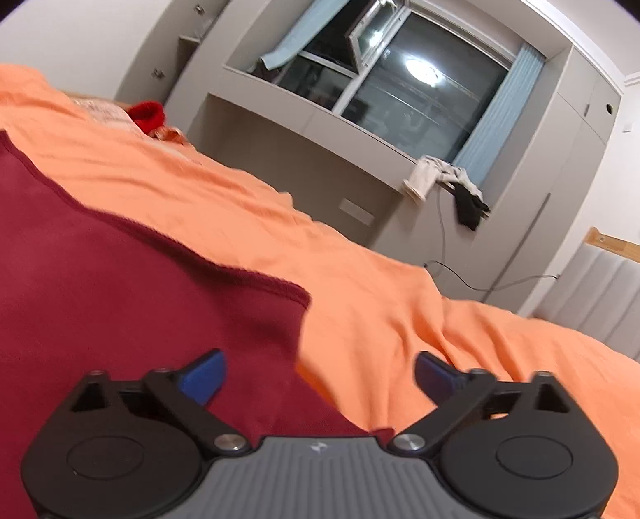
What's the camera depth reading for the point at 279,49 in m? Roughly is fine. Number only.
1.8

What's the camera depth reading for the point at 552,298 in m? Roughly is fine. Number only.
1.1

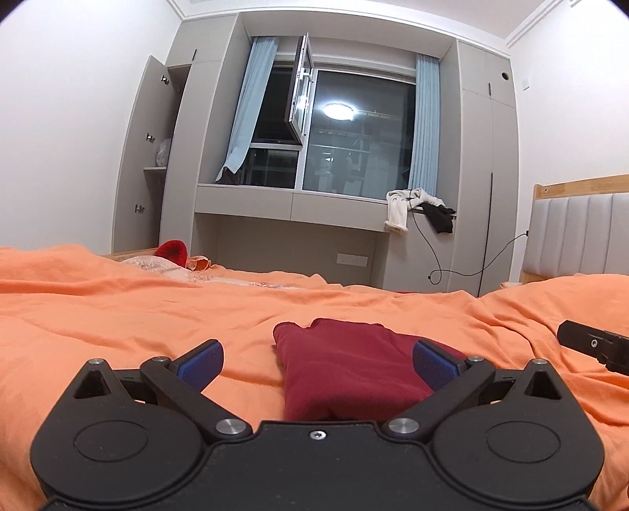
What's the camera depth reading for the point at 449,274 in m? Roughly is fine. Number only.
1.9

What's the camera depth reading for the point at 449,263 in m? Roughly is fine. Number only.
1.9

